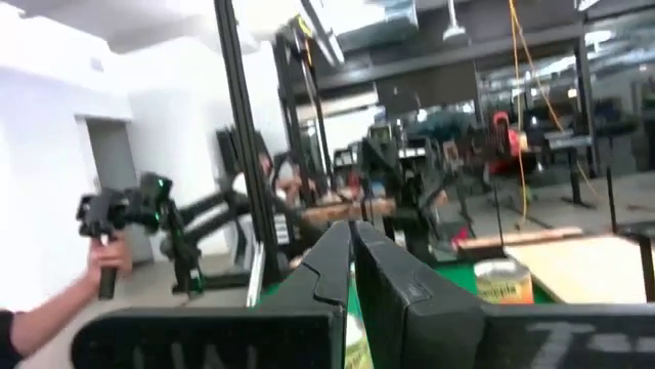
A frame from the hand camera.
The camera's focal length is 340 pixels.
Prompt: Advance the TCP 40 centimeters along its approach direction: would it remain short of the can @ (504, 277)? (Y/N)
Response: N

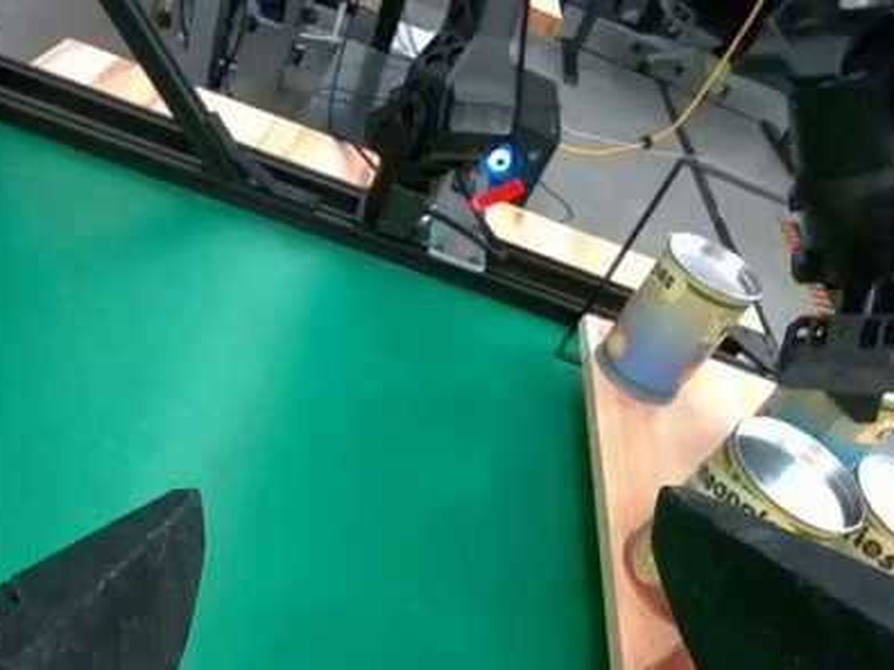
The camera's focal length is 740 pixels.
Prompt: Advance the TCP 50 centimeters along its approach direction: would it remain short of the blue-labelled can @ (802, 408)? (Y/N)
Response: N

